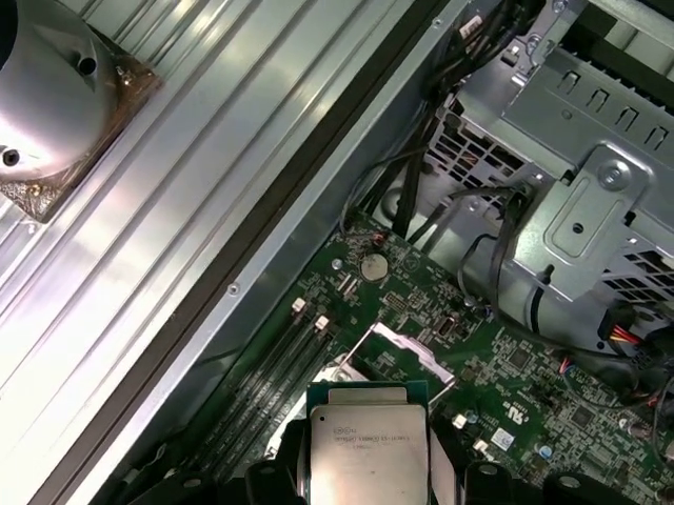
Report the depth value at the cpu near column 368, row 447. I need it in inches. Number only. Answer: 5.9
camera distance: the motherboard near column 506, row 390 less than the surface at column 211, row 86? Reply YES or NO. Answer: YES.
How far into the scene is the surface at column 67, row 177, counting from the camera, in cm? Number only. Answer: 34.9
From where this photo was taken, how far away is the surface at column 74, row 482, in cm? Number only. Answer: 15.6
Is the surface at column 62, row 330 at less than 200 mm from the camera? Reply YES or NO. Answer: NO.
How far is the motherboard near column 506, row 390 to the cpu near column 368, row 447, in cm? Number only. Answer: 18.6
